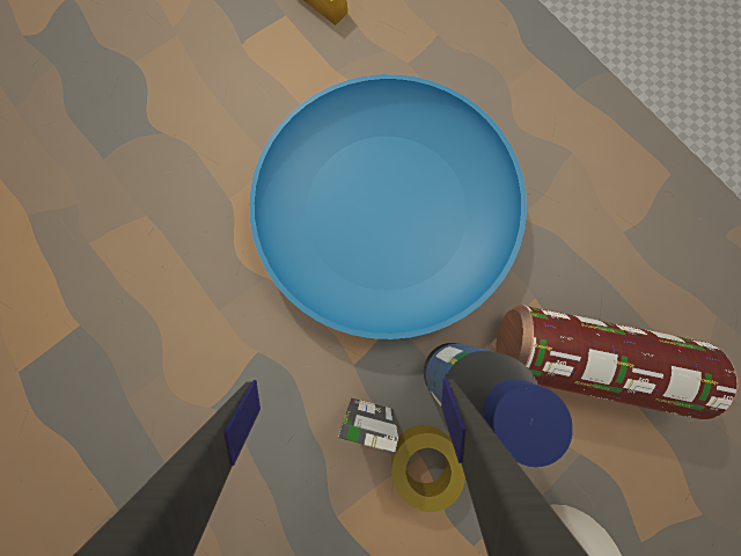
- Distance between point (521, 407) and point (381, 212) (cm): 18.7
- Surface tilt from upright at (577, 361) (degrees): 78
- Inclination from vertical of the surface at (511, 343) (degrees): 0
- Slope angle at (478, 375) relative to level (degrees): 68
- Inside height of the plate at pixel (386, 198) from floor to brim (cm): 2.6
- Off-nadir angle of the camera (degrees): 8
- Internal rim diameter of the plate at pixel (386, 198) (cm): 20.4
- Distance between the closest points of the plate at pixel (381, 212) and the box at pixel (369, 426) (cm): 4.9
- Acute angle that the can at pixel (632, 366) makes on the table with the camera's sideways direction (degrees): 12
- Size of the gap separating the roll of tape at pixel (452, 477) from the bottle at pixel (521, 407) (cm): 2.0
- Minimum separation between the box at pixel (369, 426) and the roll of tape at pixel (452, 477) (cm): 1.3
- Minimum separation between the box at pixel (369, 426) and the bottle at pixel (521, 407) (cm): 3.1
